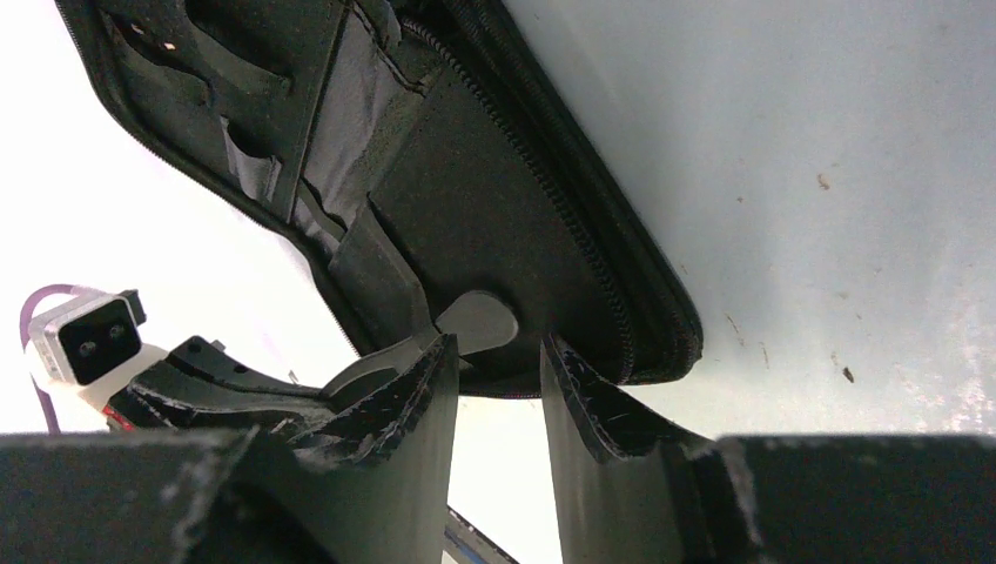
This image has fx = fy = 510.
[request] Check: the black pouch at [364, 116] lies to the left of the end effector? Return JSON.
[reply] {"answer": true}
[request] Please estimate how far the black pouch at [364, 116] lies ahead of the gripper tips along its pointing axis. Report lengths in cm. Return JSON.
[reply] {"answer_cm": 5.5}
